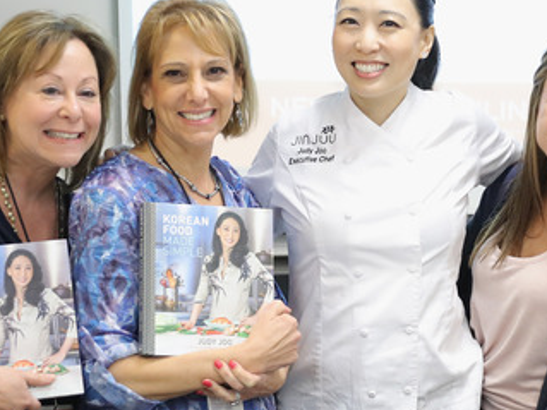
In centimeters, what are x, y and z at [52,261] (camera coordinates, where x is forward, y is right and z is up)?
(189, -34, -9)

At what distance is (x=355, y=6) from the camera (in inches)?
85.8

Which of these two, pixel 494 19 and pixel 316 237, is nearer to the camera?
pixel 316 237

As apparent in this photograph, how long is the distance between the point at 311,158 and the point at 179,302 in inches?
19.0

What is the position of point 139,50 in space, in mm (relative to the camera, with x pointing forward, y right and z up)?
(2095, -229, 268)

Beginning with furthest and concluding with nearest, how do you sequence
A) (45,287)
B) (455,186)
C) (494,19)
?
(494,19), (455,186), (45,287)

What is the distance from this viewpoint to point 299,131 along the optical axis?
7.53 ft

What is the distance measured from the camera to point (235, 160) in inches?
147

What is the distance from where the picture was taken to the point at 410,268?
2174mm

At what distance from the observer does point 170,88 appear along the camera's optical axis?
6.72 feet

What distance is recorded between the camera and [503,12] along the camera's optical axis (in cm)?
360

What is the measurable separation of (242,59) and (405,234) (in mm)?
437

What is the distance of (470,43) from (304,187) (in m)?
1.56

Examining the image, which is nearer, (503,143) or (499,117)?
(503,143)

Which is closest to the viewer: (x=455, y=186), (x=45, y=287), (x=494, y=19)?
(x=45, y=287)

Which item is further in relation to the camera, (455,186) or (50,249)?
(455,186)

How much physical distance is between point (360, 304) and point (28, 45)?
736 millimetres

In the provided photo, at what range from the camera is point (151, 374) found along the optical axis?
189 cm

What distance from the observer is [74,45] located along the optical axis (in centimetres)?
204

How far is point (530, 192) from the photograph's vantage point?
2.23 meters

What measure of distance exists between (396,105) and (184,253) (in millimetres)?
597

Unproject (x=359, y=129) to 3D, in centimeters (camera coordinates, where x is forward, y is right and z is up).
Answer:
(225, 16, 15)

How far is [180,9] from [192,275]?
48cm
